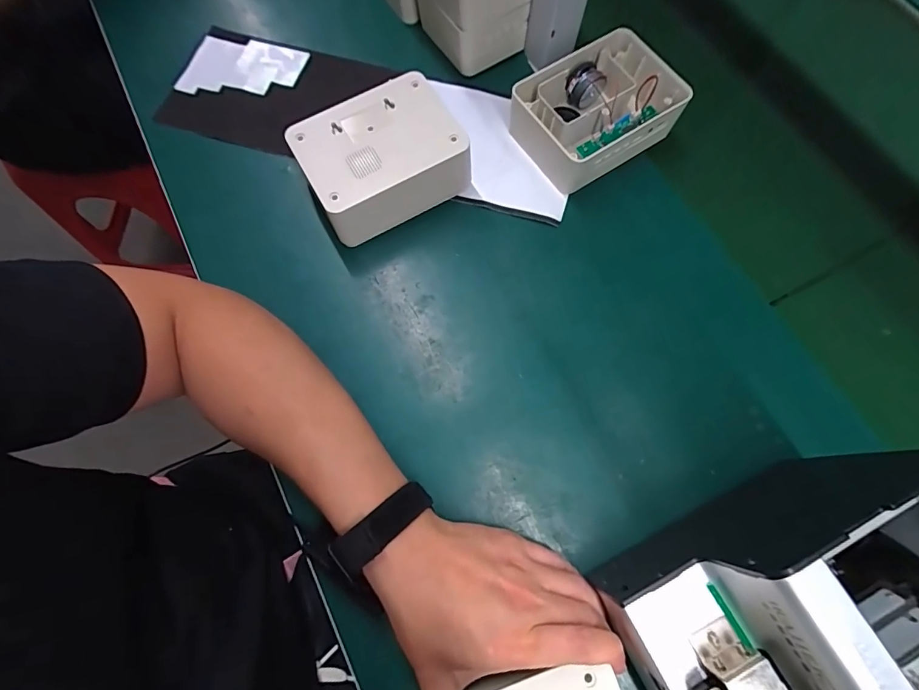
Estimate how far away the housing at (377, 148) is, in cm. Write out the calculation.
Endpoints: (315, 193), (457, 121)
Real size ≈ 15.0 cm
Size in pixels = √((457 − 315)² + (193 − 121)²) = 159 px
Focal length ≈ 440 px
Depth = focal length × real size / size in pixels = 440 × 15.0 / 159 = 41.5 cm
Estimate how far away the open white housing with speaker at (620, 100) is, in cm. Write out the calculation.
Endpoints: (523, 150), (667, 63)
Real size ≈ 16.6 cm
Size in pixels = √((667 − 523)² + (150 − 63)²) = 168 px
Depth = focal length × real size / size in pixels = 440 × 16.6 / 168 = 43.5 cm
